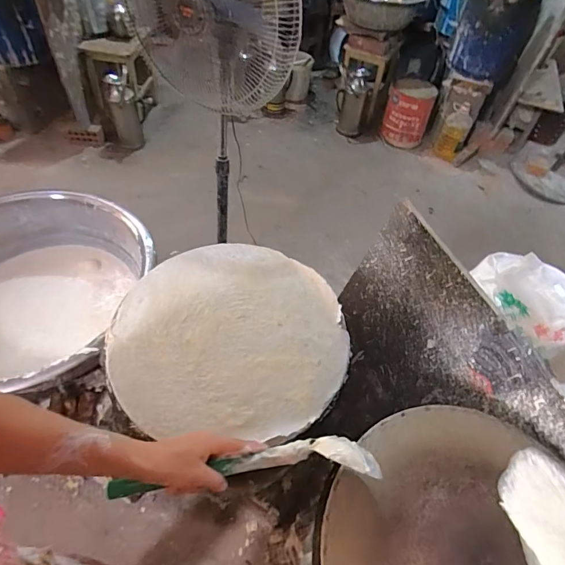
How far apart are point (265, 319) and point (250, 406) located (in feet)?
0.438

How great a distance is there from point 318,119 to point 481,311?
1813mm

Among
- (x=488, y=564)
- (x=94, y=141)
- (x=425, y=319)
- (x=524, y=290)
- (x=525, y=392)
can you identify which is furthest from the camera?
(x=94, y=141)

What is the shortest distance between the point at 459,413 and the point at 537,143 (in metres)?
2.034

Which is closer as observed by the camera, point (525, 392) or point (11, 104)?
point (525, 392)

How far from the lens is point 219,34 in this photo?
0.712 metres

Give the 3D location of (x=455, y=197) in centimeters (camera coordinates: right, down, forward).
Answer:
(77.9, -38.4, 176.8)

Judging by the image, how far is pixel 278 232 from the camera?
5.317 feet

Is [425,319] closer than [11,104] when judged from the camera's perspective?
Yes

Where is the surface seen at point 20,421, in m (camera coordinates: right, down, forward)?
(-0.244, 0.129, 0.389)

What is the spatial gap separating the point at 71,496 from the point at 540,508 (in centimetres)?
104.4

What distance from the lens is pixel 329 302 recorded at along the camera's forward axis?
65.0cm

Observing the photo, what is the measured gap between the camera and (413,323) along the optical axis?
76.8cm

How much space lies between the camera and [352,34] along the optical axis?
1.948 m

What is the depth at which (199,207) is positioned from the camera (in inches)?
66.80

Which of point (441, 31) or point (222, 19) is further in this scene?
point (441, 31)

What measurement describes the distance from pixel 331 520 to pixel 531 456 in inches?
11.09

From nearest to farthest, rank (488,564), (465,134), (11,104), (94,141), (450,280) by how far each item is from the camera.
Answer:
(488,564)
(450,280)
(11,104)
(94,141)
(465,134)

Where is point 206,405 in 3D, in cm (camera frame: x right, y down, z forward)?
(-10.0, 16.3, 54.8)

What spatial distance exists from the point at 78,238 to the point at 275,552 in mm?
896

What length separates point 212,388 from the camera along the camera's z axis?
560 millimetres

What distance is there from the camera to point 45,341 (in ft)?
2.647

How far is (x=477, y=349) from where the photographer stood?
0.655 metres
